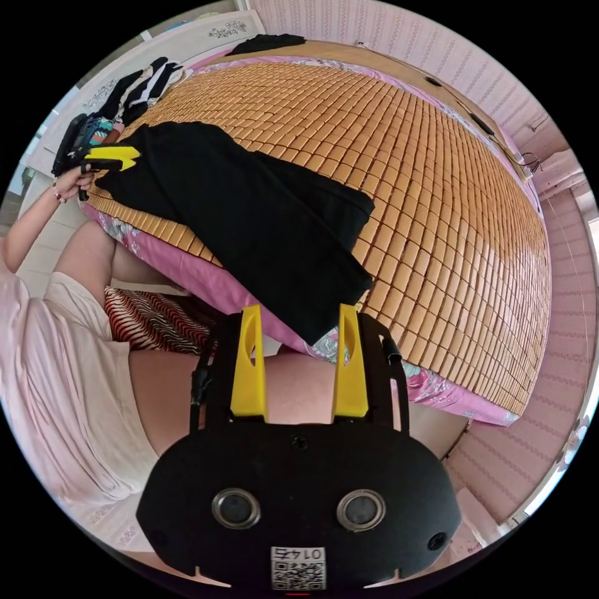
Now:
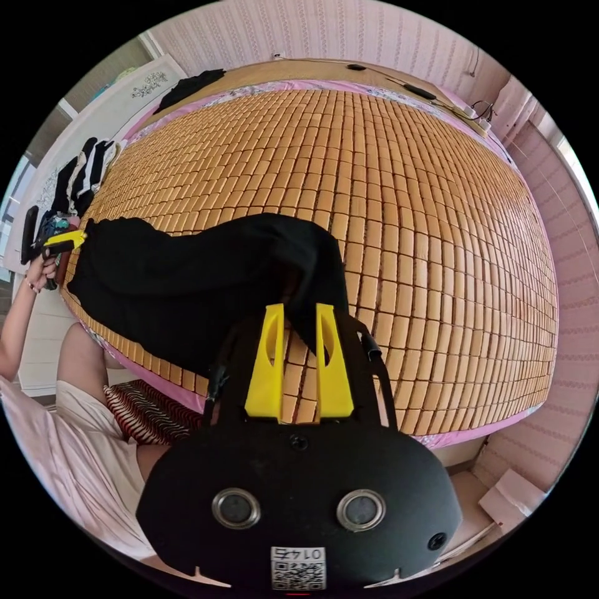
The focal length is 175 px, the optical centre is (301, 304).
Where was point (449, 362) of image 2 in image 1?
[469, 320]
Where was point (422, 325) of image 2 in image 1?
[457, 281]
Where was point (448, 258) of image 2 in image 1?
[479, 246]
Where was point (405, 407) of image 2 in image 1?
[437, 343]
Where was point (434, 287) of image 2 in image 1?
[467, 259]
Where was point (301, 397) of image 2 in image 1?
[366, 306]
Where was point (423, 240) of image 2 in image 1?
[465, 226]
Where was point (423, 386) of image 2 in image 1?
[452, 331]
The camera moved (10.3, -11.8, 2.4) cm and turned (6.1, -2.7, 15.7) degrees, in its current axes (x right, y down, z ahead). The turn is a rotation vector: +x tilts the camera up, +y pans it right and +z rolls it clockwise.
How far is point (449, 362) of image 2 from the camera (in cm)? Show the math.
Match in image 1: (469, 320)
Lens distortion: too large to triangulate
Estimated depth ≈ 19.4 cm
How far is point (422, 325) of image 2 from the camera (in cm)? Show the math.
Match in image 1: (457, 281)
Lens distortion: too large to triangulate
Estimated depth ≈ 20.4 cm
